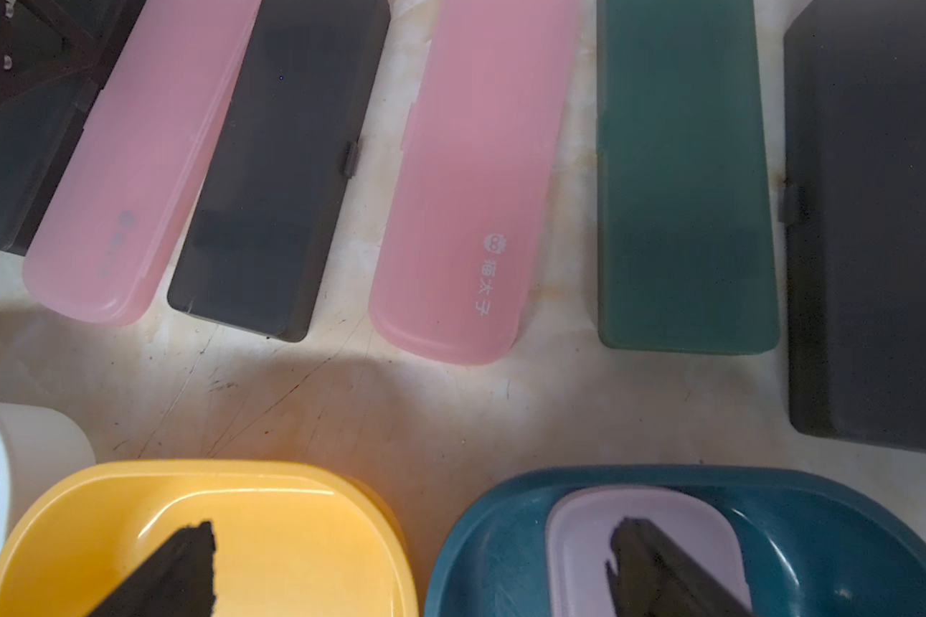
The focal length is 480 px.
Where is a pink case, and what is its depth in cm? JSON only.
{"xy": [457, 252], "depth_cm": 24.4}
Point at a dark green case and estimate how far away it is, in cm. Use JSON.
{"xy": [687, 262], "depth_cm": 22.1}
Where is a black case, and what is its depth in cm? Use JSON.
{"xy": [898, 265], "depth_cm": 20.6}
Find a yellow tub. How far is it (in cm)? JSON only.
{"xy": [314, 614], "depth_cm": 22.6}
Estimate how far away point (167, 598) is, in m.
0.08
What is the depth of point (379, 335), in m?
0.26
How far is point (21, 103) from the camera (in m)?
0.30
